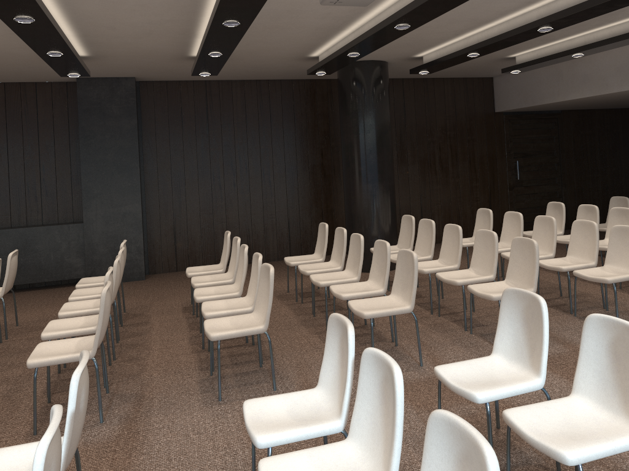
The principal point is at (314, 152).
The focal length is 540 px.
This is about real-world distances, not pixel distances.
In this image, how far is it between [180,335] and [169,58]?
354 centimetres

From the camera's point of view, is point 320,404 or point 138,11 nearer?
point 320,404

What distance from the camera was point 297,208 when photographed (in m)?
9.44

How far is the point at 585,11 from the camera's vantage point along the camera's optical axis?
4838 millimetres

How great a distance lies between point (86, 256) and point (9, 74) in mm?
2844

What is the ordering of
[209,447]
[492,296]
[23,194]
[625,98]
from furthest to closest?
[625,98], [23,194], [492,296], [209,447]

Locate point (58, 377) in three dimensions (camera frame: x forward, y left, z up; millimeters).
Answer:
(4544, 2160, -1902)

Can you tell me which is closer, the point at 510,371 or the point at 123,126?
the point at 510,371

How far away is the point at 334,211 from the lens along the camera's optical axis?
963 cm

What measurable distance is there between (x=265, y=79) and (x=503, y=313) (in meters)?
6.76

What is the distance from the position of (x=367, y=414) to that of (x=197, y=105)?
23.9 ft

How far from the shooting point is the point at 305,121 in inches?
375

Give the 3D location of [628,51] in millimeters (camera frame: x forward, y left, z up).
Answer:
(7592, -4431, 1431)

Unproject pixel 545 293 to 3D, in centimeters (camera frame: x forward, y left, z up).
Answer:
(633, -272, -166)

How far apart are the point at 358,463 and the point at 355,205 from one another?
586 cm

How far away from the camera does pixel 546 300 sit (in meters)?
6.05

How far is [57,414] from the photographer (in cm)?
184

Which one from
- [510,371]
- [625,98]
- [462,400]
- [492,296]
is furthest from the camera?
[625,98]

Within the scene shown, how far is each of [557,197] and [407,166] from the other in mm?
3434

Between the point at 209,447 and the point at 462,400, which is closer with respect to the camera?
the point at 209,447

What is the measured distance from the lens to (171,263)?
8820 mm

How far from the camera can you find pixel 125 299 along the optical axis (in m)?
7.14

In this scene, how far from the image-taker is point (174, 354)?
496 centimetres
